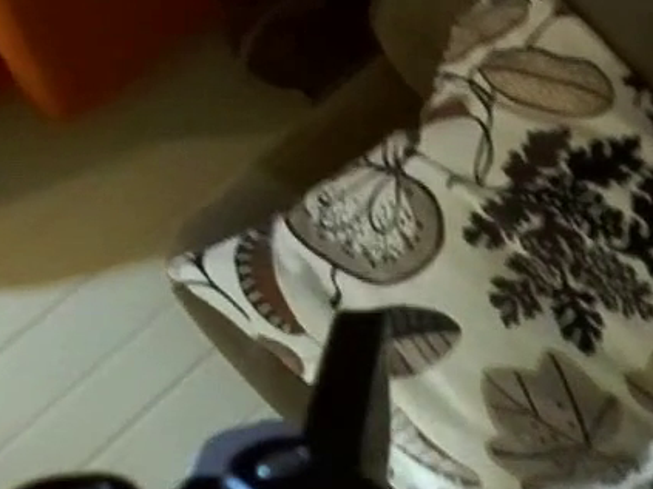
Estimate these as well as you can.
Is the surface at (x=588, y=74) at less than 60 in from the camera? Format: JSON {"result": true}
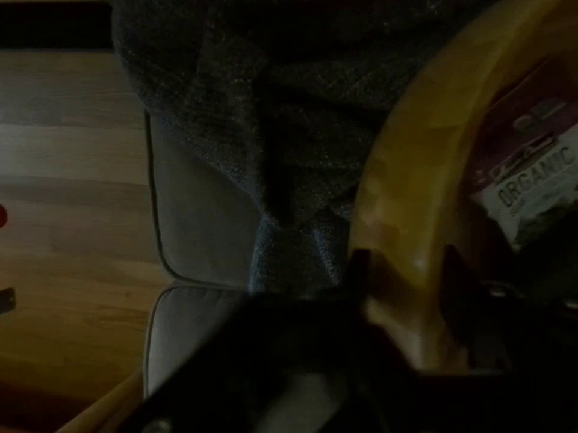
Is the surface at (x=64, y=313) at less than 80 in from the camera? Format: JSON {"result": true}
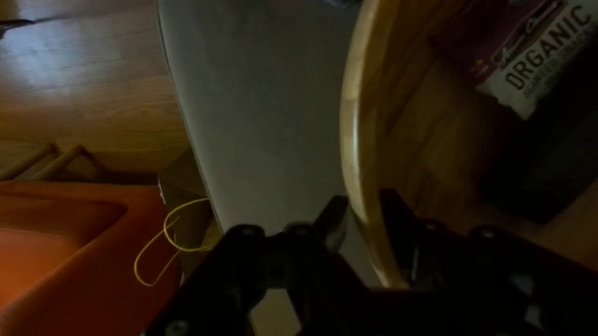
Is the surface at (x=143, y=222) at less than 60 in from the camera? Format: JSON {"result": true}
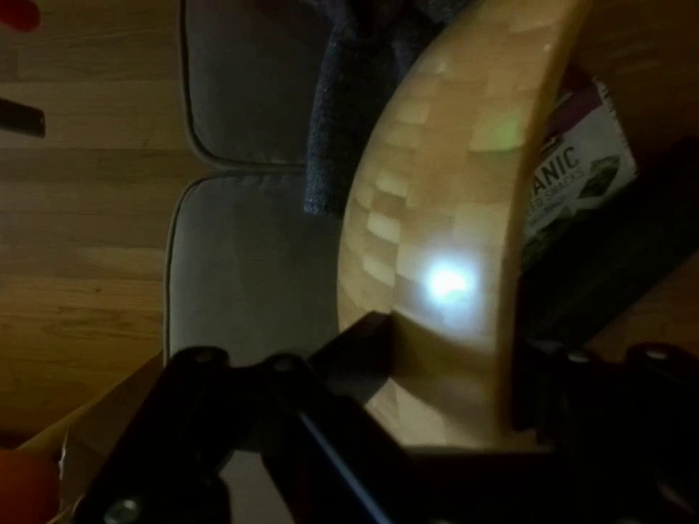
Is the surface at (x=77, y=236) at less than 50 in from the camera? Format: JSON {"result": true}
